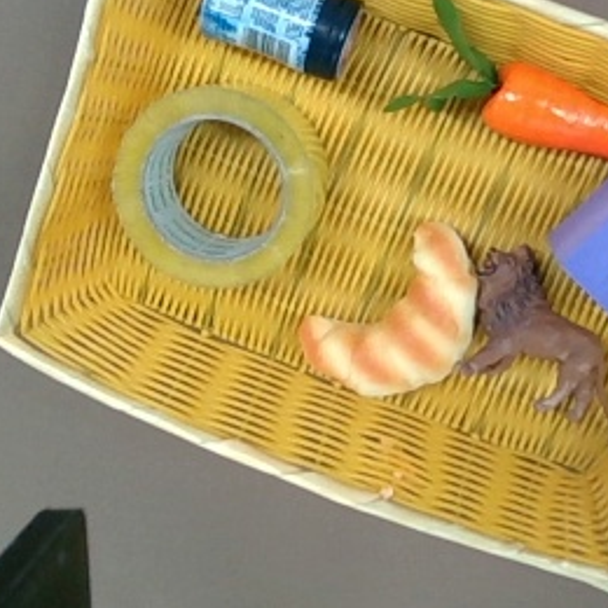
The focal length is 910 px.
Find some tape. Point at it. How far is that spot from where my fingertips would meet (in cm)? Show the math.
Where the fingertips would meet: at (362, 536), depth ≈ 16.4 cm
Tape: at (190, 251), depth ≈ 50.3 cm
Forward = object depth - fingertip depth = 50.3 - 16.4 = 33.9 cm
Right of the fingertips ≈ -11.8 cm
Down from the fingertips ≈ -3.5 cm
Straight-line distance = √(forward² + right² + down²) = √(33.9² + (-11.8)² + (-3.5)²) = 36.1 cm
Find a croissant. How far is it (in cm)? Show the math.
Location: (398, 354)
Edge pixels: (335, 380), (471, 269)
Size in the image = √((471 - 335)² + (380 - 269)²) = 176 px
Physical size ≈ 10.3 cm
Distance from the camera = focal length × physical size / size in the image = 910 × 10.3 / 176 = 53.3 cm
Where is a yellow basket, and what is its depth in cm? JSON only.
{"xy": [454, 459], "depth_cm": 53.8}
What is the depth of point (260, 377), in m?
0.548
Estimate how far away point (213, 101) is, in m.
0.481
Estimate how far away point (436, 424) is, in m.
0.554
